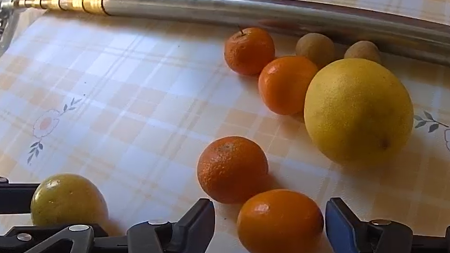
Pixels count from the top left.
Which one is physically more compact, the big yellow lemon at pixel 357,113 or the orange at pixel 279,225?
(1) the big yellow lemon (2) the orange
2

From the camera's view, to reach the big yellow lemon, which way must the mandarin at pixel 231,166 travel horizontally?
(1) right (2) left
1

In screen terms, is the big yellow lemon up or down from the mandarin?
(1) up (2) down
1

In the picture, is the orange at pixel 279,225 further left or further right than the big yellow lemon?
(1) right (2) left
2

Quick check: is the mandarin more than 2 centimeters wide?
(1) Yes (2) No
1

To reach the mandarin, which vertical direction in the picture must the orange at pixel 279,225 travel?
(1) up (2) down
1

